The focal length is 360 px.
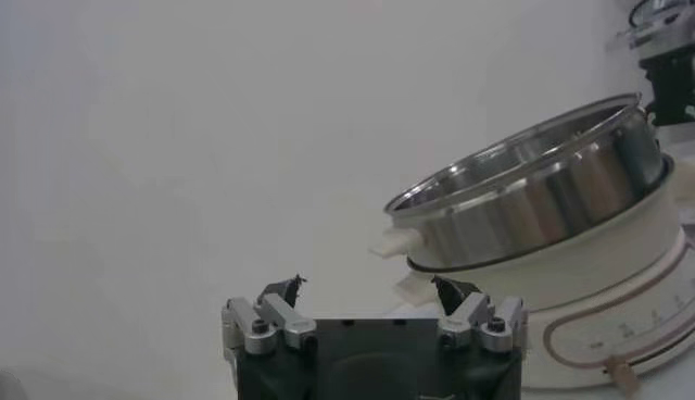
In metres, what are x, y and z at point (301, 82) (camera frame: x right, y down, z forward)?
(-0.087, -0.233, 0.674)

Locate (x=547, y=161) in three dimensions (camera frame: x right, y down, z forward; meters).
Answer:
(0.162, -0.036, 0.288)

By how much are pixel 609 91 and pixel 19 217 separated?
3.999ft

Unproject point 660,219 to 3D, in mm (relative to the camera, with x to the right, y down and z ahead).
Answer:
(260, 11, 295)

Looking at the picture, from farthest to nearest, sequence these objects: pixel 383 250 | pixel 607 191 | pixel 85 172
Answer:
pixel 85 172 > pixel 383 250 > pixel 607 191

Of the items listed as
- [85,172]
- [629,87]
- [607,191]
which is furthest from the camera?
[629,87]

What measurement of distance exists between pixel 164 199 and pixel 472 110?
632mm

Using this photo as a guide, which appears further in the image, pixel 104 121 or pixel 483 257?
pixel 104 121

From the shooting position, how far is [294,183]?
669 mm

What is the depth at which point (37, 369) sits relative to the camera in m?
0.572

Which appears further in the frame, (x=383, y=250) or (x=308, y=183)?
(x=308, y=183)

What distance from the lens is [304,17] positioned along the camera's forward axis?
0.679 meters

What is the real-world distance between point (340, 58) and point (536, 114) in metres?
0.459

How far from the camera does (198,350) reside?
2.057 ft

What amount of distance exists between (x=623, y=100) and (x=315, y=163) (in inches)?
18.41

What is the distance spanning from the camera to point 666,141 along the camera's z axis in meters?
0.893

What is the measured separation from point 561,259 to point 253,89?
562 millimetres

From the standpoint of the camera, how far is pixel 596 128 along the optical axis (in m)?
0.288

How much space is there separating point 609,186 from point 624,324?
10.9 cm

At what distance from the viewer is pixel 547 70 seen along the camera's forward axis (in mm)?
810

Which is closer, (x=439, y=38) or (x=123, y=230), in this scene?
(x=123, y=230)

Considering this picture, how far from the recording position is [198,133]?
2.059ft

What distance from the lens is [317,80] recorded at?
0.682m
